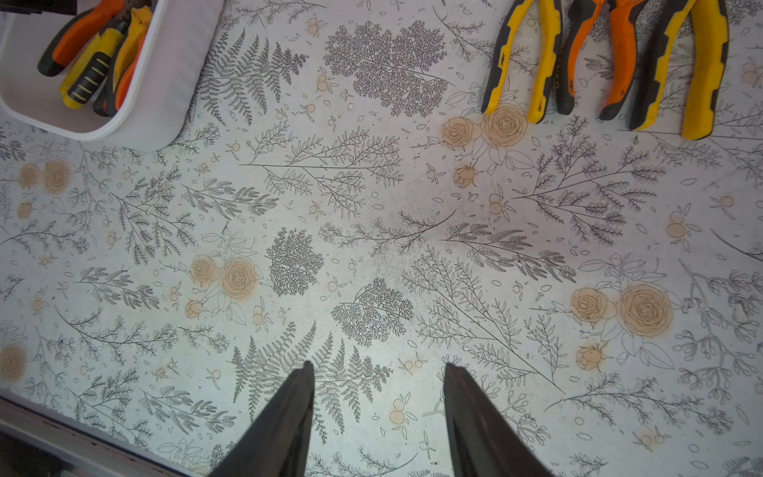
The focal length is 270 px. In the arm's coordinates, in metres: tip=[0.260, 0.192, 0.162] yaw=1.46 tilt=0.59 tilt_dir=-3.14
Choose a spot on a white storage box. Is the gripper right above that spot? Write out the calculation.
White storage box: at (147, 123)
Spot straight below the gripper: (389, 316)
Gap right in the picture ≈ -0.229 m
Gap up in the picture ≈ 0.164 m
Picture right, in the arm's axes = (cos(yaw), sin(yaw)) = (cos(1.46), sin(1.46)) = (0.111, 0.994)
Picture up, in the arm's axes = (-sin(yaw), cos(yaw)) = (-0.994, 0.111)
Move = gap right * picture right + gap up * picture up = -0.229 * (0.111, 0.994) + 0.164 * (-0.994, 0.111) = (-0.188, -0.209) m
Goal = tip + move = (0.260, 0.192) + (-0.188, -0.209) = (0.072, -0.017) m
Length of the move = sqrt((-0.188)^2 + (-0.209)^2) = 0.281 m
Lined up (within 0.02 m)? 0.281 >= 0.02, so no
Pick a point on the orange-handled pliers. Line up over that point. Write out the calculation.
Orange-handled pliers: at (72, 37)
Spot straight below the gripper: (389, 316)
Gap right in the picture ≈ -0.316 m
Gap up in the picture ≈ 0.250 m
Picture right, in the arm's axes = (cos(yaw), sin(yaw)) = (cos(1.46), sin(1.46)) = (0.111, 0.994)
Picture up, in the arm's axes = (-sin(yaw), cos(yaw)) = (-0.994, 0.111)
Move = gap right * picture right + gap up * picture up = -0.316 * (0.111, 0.994) + 0.250 * (-0.994, 0.111) = (-0.284, -0.286) m
Goal = tip + move = (0.260, 0.192) + (-0.284, -0.286) = (-0.024, -0.094) m
Length of the move = sqrt((-0.284)^2 + (-0.286)^2) = 0.403 m
Already lined up (within 0.02 m)? 0.403 >= 0.02, so no
